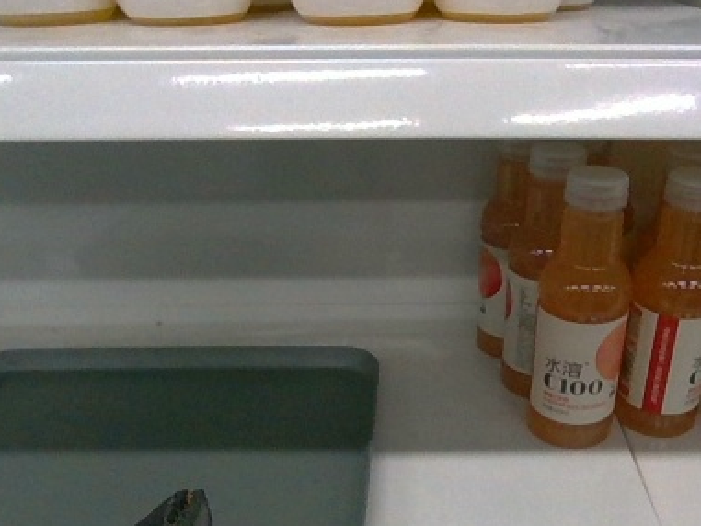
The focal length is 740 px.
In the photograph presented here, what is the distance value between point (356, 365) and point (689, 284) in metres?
0.27

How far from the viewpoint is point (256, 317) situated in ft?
2.29

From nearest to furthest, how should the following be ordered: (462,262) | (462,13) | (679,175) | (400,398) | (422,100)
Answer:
(422,100), (462,13), (679,175), (400,398), (462,262)

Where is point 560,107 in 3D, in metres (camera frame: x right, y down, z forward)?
(0.079, -0.059, 0.280)

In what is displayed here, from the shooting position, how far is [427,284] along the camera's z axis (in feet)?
2.21

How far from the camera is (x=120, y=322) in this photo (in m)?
0.71

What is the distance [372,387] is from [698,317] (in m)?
0.25

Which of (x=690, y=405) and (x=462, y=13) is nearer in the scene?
(x=462, y=13)

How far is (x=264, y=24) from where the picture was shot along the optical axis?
1.130 ft

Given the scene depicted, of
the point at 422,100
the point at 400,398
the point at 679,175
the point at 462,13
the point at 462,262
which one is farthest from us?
the point at 462,262

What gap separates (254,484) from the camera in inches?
19.19

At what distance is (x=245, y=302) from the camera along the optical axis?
2.283ft

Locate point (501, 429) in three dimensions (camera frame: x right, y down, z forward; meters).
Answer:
(0.112, 0.125, 0.536)

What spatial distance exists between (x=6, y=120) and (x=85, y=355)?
1.271 feet

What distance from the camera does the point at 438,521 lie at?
17.67 inches

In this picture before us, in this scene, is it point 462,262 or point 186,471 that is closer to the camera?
point 186,471

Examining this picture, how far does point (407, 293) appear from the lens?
678 millimetres

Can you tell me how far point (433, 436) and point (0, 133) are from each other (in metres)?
0.35

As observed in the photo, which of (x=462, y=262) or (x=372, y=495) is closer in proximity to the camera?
(x=372, y=495)

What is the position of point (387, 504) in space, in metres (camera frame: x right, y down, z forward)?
(0.023, 0.157, 0.466)

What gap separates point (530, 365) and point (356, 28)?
31.6cm

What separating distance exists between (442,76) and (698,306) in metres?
0.30

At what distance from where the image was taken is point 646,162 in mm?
545
